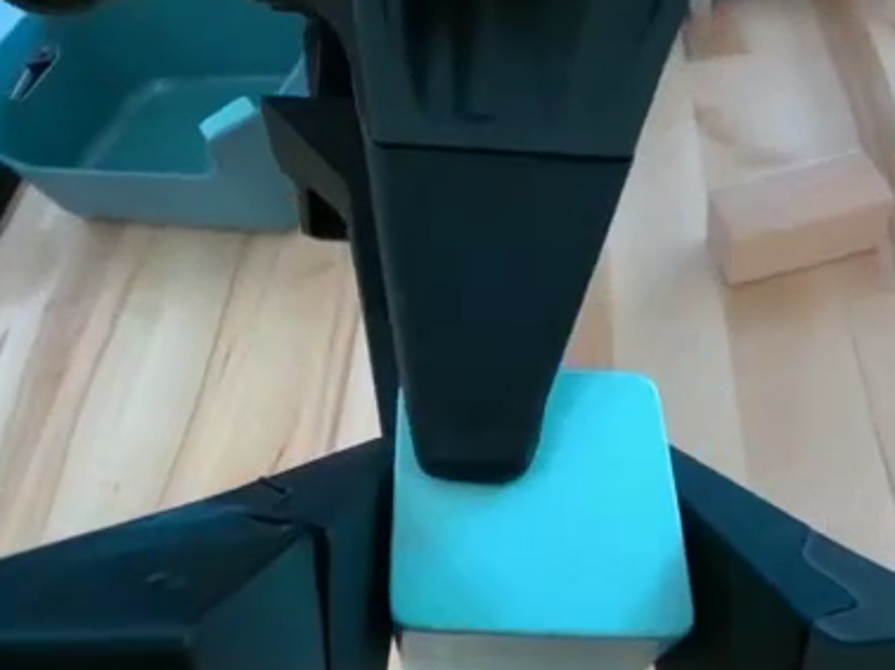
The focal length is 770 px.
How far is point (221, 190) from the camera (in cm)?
36.2
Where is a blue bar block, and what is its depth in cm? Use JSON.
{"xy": [538, 571], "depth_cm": 8.1}
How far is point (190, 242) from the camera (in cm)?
40.5
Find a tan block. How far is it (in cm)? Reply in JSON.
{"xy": [801, 216], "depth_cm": 28.8}
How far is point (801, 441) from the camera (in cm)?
26.8
